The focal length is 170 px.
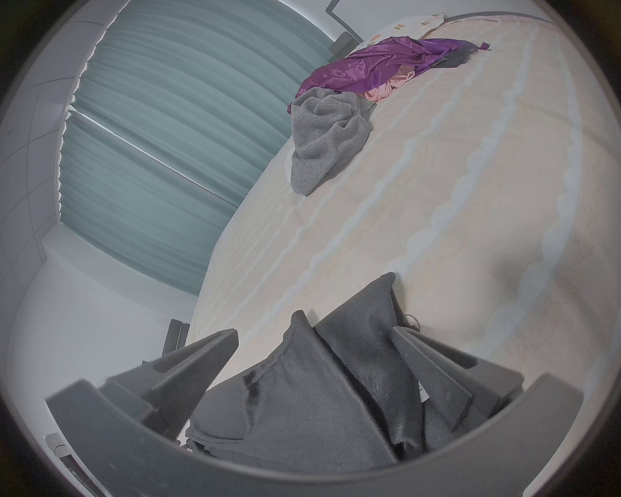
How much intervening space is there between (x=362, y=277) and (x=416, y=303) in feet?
0.168

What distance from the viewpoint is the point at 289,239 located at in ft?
0.902

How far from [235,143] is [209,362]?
5.236 feet

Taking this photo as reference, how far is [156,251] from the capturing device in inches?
61.48

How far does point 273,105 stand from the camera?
109.6 cm

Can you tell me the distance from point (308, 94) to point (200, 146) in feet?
4.636

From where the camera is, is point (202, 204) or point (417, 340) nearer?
point (417, 340)

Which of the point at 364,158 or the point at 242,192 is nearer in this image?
the point at 364,158

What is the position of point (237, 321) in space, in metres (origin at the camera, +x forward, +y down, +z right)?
(0.293, 0.140, -0.141)

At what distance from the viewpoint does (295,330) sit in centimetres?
15.4

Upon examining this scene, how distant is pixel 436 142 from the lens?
128 mm

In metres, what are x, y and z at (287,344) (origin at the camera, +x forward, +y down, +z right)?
(0.158, 0.098, -0.024)

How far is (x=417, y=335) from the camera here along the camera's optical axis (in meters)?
0.071

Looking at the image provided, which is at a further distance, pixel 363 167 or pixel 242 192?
pixel 242 192

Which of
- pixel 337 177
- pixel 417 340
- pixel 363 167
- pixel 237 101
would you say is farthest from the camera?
pixel 237 101

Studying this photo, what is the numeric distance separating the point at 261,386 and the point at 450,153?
0.311 metres

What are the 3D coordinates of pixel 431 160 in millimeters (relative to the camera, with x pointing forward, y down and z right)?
(128, -84, 116)

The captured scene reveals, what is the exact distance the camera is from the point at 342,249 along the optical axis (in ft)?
0.566

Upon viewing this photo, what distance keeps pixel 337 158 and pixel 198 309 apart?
87.8 centimetres

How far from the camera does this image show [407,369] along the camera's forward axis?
76 mm

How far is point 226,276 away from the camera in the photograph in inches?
19.59

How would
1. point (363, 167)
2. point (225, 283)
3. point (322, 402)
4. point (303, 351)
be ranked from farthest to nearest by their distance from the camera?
1. point (225, 283)
2. point (363, 167)
3. point (303, 351)
4. point (322, 402)

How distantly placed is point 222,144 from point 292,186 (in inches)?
52.91
